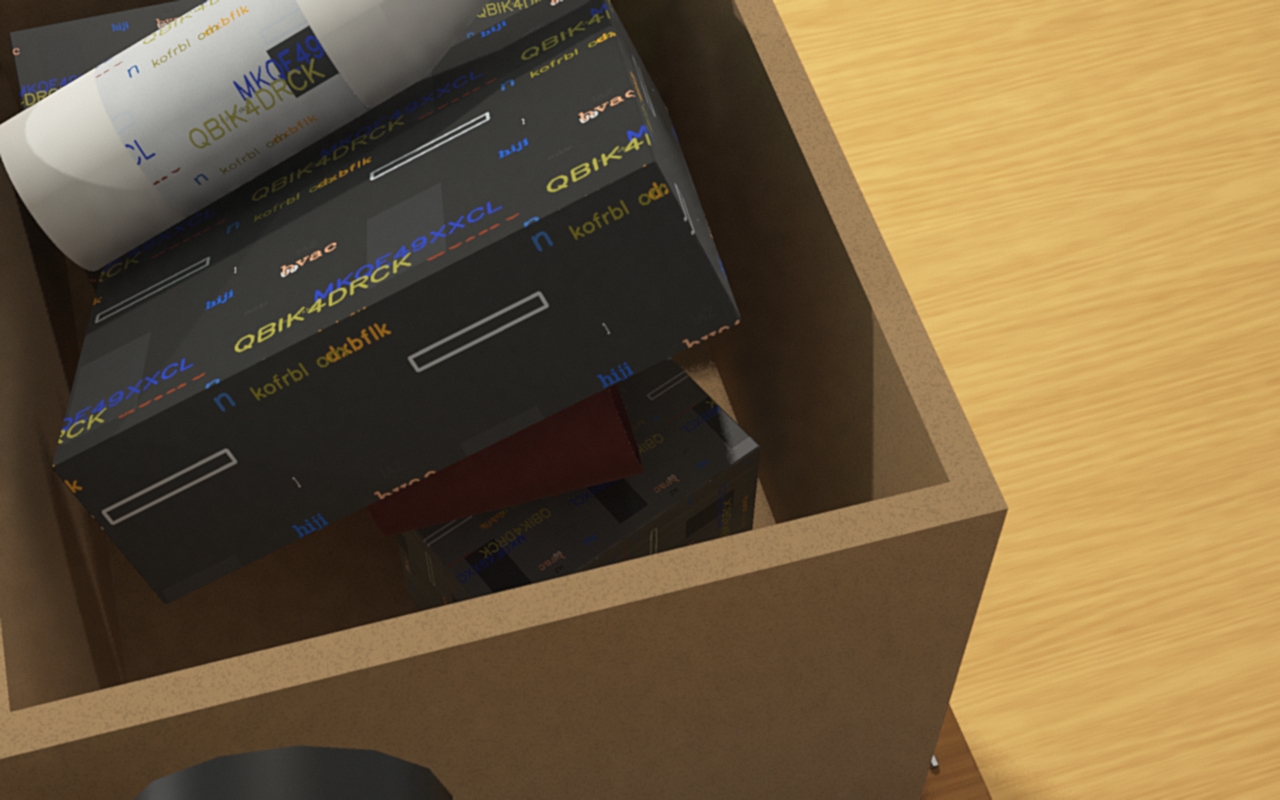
Q1. Range to the box located at (391, 300)?
(a) 105 centimetres
(b) 17 centimetres
(c) 31 centimetres
(d) 57 centimetres
A1. d

Q2. Does the spot at pixel (484, 767) or the spot at pixel (695, 363) sit farther from the camera?
(a) the spot at pixel (484, 767)
(b) the spot at pixel (695, 363)
A2. b

Q3. Give me the direct distance from the spot at pixel (484, 767) to the box located at (391, 300).
(a) 10 centimetres
(b) 15 centimetres
A3. b

Q4. From the camera, how far is the spot at pixel (581, 431)?
(a) 67 centimetres
(b) 122 centimetres
A4. a

Q5. How do the spot at pixel (738, 225) and the spot at pixel (797, 13) compare, which is closer to the camera?
(a) the spot at pixel (738, 225)
(b) the spot at pixel (797, 13)
A5. a

Q6. Along the viewing direction, how far away is the spot at pixel (774, 384)?
(a) 75 centimetres
(b) 163 centimetres
(c) 354 centimetres
A6. a

Q7. How far is the spot at pixel (695, 363) to the spot at pixel (466, 576)?
(a) 55 centimetres
(b) 19 centimetres
(c) 39 centimetres
(d) 27 centimetres
A7. b

Q8. Would you say the spot at pixel (466, 576) sits under 140 centimetres away from the camera?
(a) No
(b) Yes
A8. b

